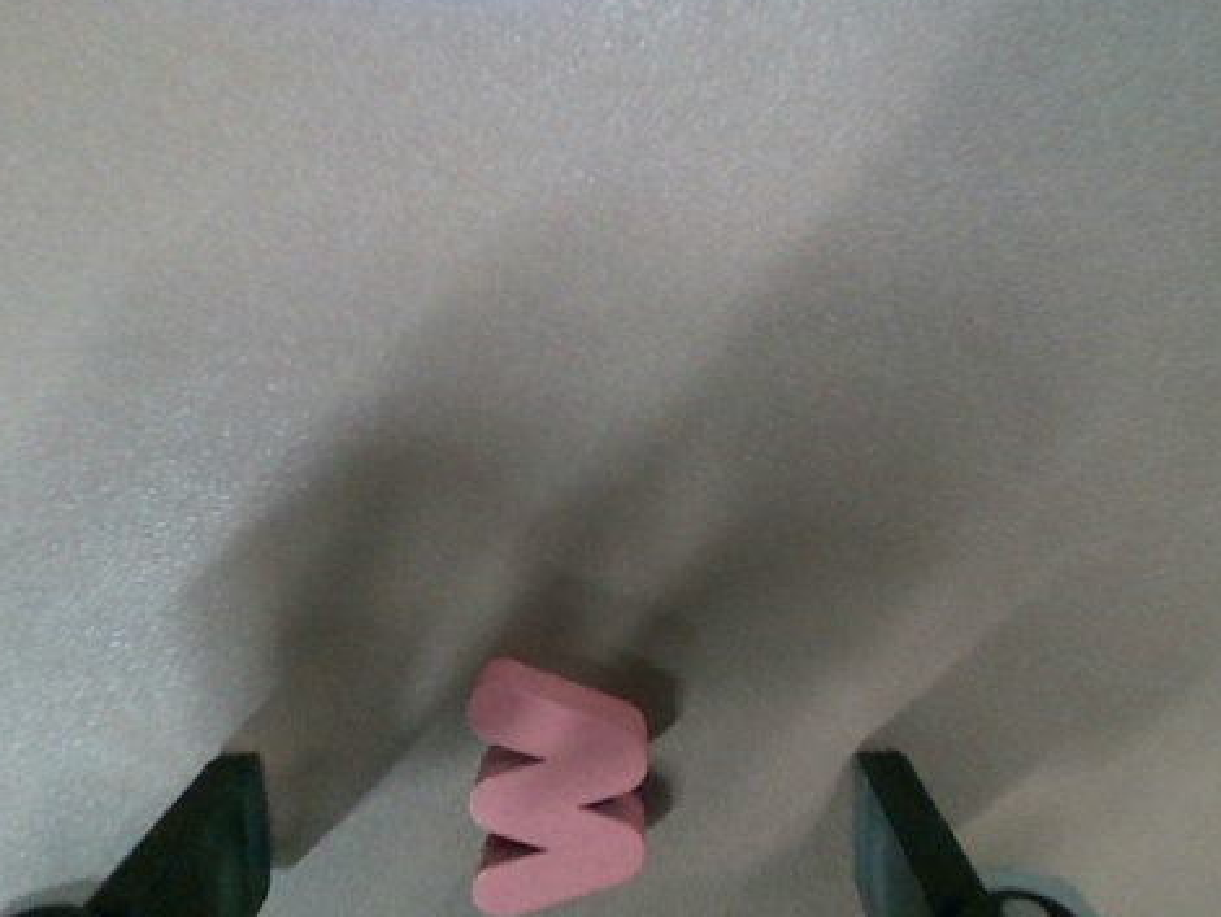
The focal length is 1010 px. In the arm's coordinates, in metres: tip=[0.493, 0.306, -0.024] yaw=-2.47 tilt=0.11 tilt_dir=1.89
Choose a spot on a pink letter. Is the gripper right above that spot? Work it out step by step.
Pink letter: pixel (559, 793)
Spot straight below the gripper: (562, 767)
Gap right in the picture ≈ 0.002 m
Gap up in the picture ≈ 0.014 m, ignoring height (the point only appears below the landing spot because of the viewpoint)
Picture right, in the arm's axes = (cos(yaw), sin(yaw)) = (cos(-2.47), sin(-2.47)) = (-0.783, -0.622)
Picture up, in the arm's axes = (-sin(yaw), cos(yaw)) = (0.622, -0.783)
Move = gap right · picture right + gap up · picture up = 0.002 · (-0.783, -0.622) + 0.014 · (0.622, -0.783) = (0.007, -0.012) m
New position = tip + move = (0.493, 0.306) + (0.007, -0.012) = (0.500, 0.294) m
Distance to move = √(0.007² + (-0.012)²) = 0.014 m
Lined up (within 0.02 m)? 0.014 < 0.02, so yes
